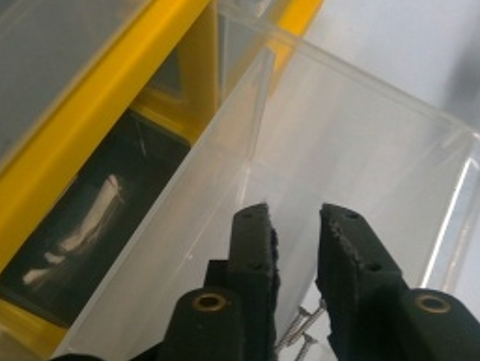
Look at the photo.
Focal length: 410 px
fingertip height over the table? I'd estimate 9.7 centimetres.
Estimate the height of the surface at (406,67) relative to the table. It's 0.0 centimetres up.
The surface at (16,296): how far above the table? Its height is 3.2 centimetres.
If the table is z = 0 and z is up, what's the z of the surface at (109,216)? It's 2.6 centimetres up.
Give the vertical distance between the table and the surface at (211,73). It's 7.1 centimetres up.
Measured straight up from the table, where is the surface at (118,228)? It's 2.6 centimetres up.
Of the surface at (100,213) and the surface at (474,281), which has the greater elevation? The surface at (100,213) is higher.
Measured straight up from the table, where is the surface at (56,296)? It's 2.9 centimetres up.
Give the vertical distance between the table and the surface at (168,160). It's 2.8 centimetres up.
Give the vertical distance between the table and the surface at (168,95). It's 4.2 centimetres up.
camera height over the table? It's 20.4 centimetres up.
